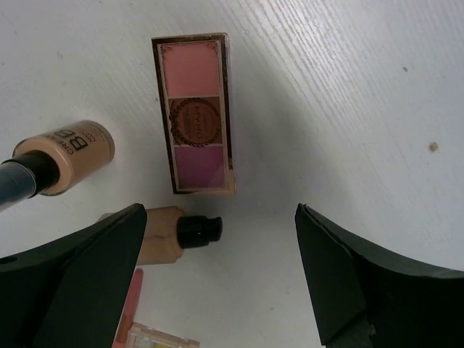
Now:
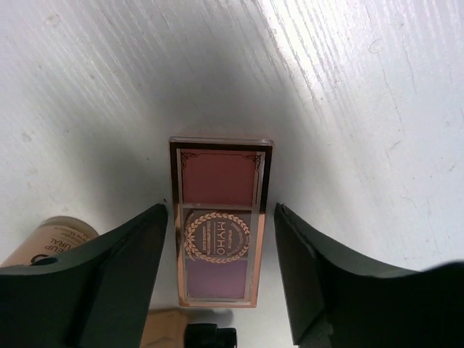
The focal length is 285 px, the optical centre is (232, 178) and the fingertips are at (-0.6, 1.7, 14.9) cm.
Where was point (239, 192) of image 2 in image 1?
[207, 78]
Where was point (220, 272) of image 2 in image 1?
[201, 157]
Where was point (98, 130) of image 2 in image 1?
[105, 44]
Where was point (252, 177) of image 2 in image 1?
[214, 64]
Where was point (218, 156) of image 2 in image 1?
[187, 47]
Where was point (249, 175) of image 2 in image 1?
[211, 62]
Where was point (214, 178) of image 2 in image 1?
[187, 67]
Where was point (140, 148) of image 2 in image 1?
[135, 55]
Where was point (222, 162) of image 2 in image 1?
[190, 53]
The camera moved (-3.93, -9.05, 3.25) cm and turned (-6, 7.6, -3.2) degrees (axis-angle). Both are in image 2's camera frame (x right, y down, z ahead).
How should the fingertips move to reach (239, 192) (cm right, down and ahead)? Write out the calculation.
Match in image 1: (207, 78)
Lens distortion: small
Without the rotation = (207, 78) rotated by (6, -7.6, 3.2) degrees = (173, 38)
Parallax in y = 38 − 192 = -154 px
Pixels from centre = 38 − 178 = -140 px
Depth = (focal length × move down − pixels from centre × move ahead) / parallax = (285 × (-9.05) − (-140) × 3.25) / (-154) = (-2579.25 − (-455)) / (-154) = -2124.25 / (-154) = 13.8 cm
Right of the camera = (x − centre x) × depth / focal length = (239 − 232) × 13.8 / 285 = 0.3 cm
Down from the camera = (y − centre y) × depth / focal length = (192 − 178) × 13.8 / 285 = 0.7 cm
From the fingertips = (right, down, depth) − fingertips = (0.3, 0.7, 13.8) − (-0.6, 1.7, 14.9) = (0.9, -1.0, -1.1) cm
Would the fingertips close on that exact spot? maybe
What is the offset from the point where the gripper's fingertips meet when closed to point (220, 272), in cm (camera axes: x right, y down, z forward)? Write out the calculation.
Match in image 1: (201, 157)
Lens distortion: small
Without the rotation = (201, 157) rotated by (6, -7.6, 3.2) degrees = (163, 123)
Parallax in y = 123 − 272 = -149 px
Pixels from centre = 123 − 178 = -55 px
Depth = (focal length × move down − pixels from centre × move ahead) / parallax = (285 × (-9.05) − (-55) × 3.25) / (-149) = (-2579.25 − (-178.75)) / (-149) = -2400.5 / (-149) = 16.1 cm
Right of the camera = (x − centre x) × depth / focal length = (220 − 232) × 16.1 / 285 = -0.7 cm
Down from the camera = (y − centre y) × depth / focal length = (272 − 178) × 16.1 / 285 = 5.3 cm
From the fingertips = (right, down, depth) − fingertips = (-0.7, 5.3, 16.1) − (-0.6, 1.7, 14.9) = (-0.1, 3.6, 1.2) cm
Would the fingertips close on that exact spot? no
